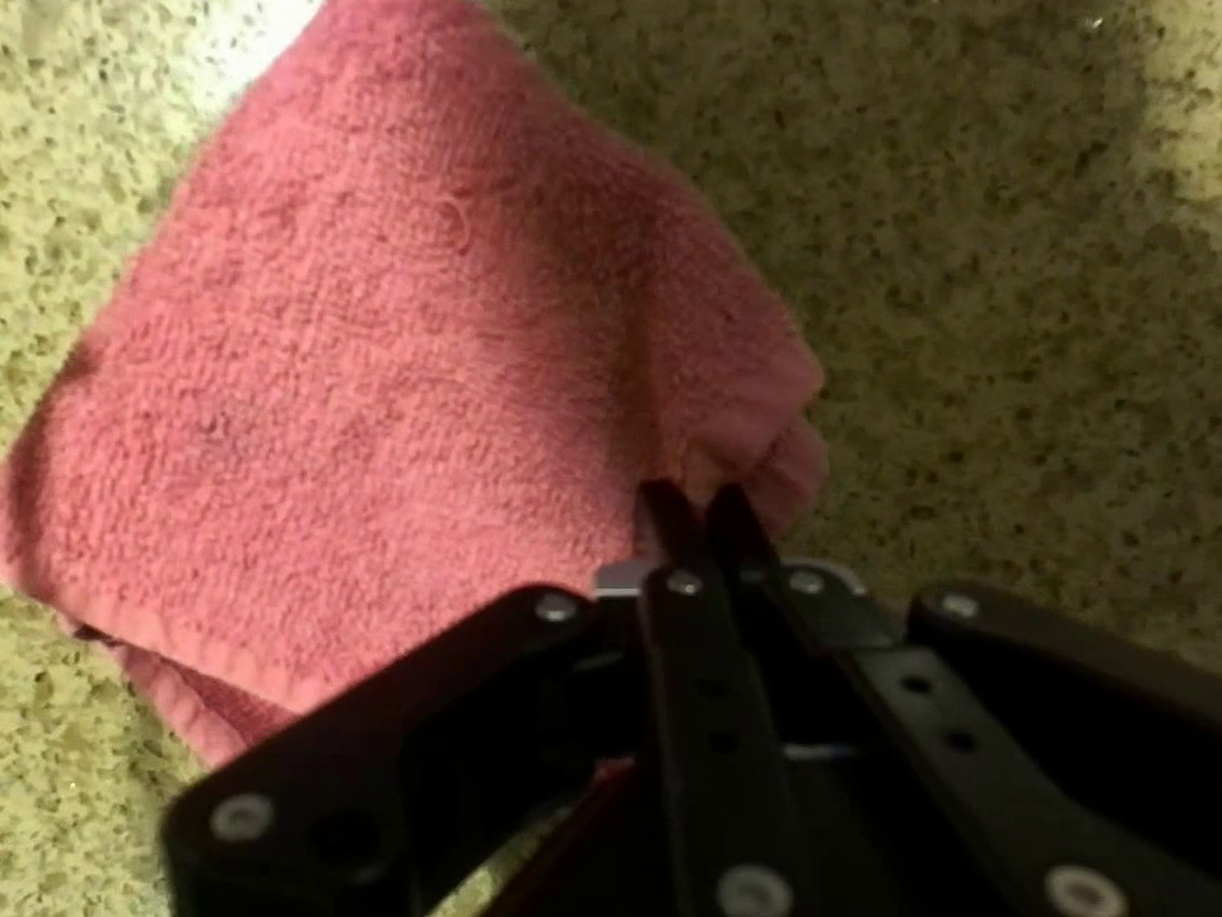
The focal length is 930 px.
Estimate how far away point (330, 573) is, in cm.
19.8
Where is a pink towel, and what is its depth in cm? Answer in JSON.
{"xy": [442, 329], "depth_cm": 19.5}
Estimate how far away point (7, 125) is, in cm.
20.6
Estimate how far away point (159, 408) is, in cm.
19.5
